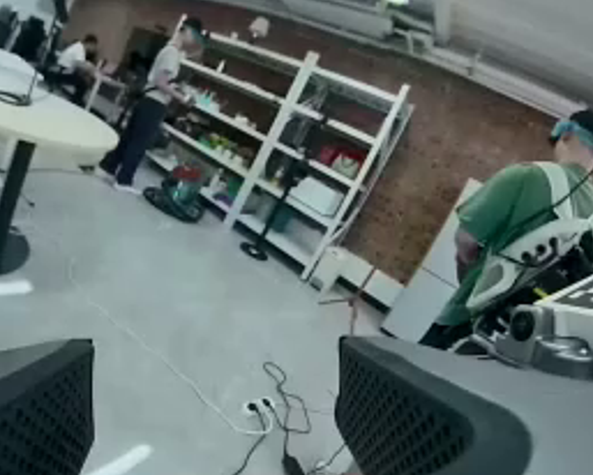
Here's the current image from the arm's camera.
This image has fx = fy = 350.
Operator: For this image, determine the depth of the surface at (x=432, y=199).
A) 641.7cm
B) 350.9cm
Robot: B)
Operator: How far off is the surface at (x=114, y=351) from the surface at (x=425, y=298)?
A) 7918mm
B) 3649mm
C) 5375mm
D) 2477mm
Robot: D)
